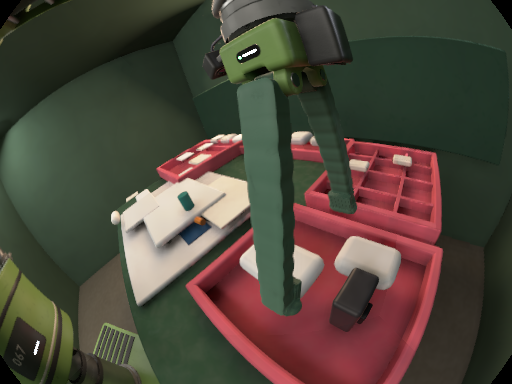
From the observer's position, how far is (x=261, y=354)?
0.230m

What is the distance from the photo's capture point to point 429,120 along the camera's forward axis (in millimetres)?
563

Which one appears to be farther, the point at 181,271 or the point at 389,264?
the point at 181,271

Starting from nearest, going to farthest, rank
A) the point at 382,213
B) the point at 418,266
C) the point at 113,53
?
the point at 418,266 → the point at 382,213 → the point at 113,53

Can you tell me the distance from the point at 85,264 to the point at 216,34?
3231mm

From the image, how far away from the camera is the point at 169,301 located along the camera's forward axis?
42.9cm

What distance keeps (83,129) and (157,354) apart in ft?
7.831

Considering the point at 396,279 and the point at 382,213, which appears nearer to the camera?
the point at 396,279

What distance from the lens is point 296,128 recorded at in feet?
4.105

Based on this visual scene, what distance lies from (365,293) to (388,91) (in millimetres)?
950

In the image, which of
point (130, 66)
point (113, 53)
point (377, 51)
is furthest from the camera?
point (130, 66)

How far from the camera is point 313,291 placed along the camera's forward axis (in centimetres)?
34.9

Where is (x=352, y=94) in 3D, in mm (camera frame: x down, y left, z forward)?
(-541, -535, 816)

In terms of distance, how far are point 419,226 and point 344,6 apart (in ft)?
3.914

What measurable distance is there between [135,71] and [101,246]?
7.665 feet

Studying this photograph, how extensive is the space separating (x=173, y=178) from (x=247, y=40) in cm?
112.2

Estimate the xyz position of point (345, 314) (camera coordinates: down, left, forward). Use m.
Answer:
(0.173, -0.127, 0.196)

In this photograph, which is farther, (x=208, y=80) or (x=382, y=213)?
(x=208, y=80)

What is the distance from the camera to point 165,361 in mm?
267

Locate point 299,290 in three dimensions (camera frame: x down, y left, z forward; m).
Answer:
(0.091, -0.040, 0.149)

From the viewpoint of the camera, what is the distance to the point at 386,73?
60.5 cm

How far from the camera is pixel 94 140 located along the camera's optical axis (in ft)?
4.967

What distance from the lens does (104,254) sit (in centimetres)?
179.6
